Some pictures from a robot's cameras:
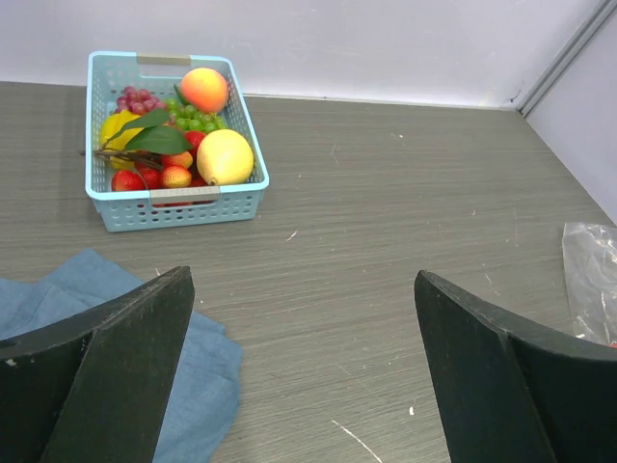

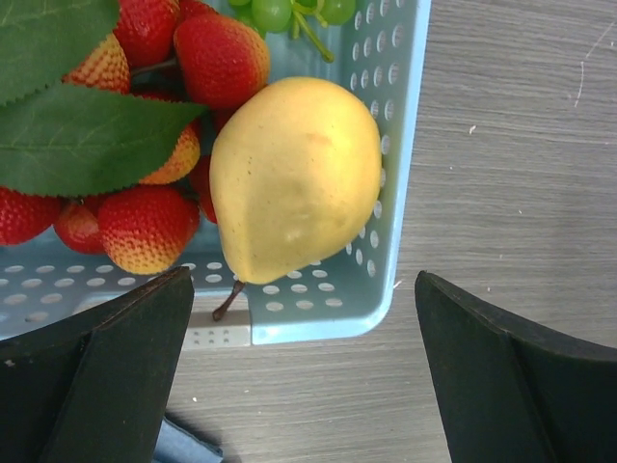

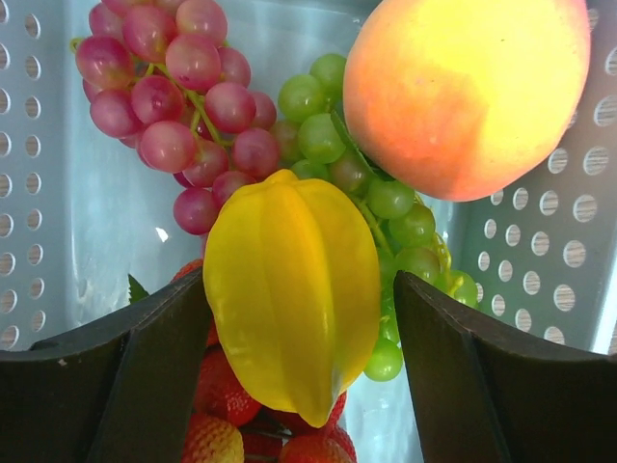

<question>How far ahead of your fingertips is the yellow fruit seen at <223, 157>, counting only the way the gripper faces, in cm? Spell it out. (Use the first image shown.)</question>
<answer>Twenty-nine centimetres</answer>
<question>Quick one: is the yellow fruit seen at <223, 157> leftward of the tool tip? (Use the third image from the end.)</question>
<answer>Yes</answer>
